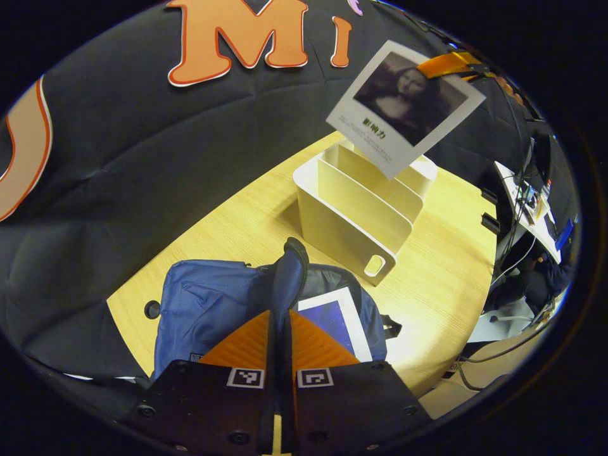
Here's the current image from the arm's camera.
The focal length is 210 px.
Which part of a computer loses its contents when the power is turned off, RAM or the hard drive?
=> RAM
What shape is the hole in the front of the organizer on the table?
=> A rounded oval slot
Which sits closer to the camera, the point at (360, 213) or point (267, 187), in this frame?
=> The point at (360, 213).
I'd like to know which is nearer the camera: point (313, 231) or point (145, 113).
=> Point (145, 113).
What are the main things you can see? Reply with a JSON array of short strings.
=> ["wooden table", "blue bag", "cream divided organizer", "card with a portrait", "orange letters", "black fabric backdrop", "orange gripper fingers", "cables"]
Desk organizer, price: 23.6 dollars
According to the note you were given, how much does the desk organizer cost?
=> 23.6 dollars
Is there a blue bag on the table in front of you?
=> Yes, a blue bag is lying on the table.
